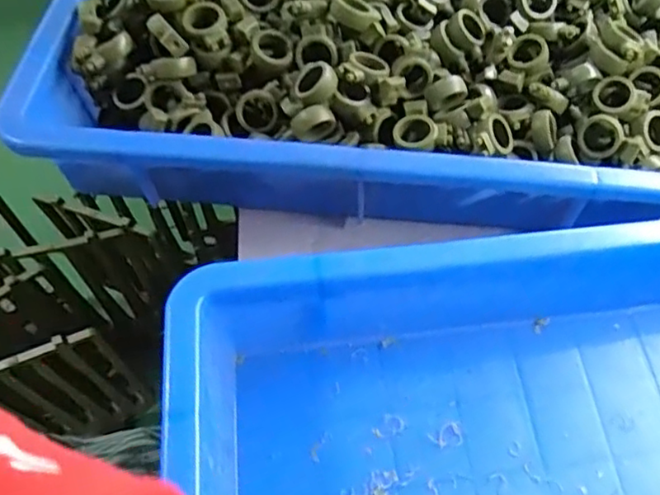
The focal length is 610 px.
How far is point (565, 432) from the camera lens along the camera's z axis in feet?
1.115

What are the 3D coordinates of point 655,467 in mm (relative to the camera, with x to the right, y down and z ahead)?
(184, 125, 325)

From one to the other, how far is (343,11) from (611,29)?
0.577ft

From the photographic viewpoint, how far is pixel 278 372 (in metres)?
0.365

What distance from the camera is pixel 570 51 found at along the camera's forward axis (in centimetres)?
40.0

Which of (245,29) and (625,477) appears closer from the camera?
(625,477)

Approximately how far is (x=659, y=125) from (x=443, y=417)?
22.9 cm

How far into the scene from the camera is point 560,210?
38.2 cm

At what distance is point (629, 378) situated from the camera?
35.4cm

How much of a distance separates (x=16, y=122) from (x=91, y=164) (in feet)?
0.144

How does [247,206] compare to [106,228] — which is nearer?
[247,206]

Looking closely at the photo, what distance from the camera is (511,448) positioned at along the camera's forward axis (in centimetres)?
33.6

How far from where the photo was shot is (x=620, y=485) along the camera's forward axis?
1.056 feet

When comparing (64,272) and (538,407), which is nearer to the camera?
(538,407)

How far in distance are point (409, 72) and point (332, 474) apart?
24.7 cm

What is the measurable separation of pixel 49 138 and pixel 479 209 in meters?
0.263

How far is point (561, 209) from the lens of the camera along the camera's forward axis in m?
0.381

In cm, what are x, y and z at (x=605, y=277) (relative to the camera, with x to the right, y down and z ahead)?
(16.2, 1.8, 34.0)

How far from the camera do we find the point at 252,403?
0.356 metres

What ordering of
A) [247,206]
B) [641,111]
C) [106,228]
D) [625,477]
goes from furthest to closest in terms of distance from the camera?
[106,228]
[247,206]
[641,111]
[625,477]

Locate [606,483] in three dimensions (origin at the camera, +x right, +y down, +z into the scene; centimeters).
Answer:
(15.4, 13.1, 32.3)

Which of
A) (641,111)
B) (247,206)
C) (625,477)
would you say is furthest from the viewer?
(247,206)

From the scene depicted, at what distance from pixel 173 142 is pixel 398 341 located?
17.7 cm
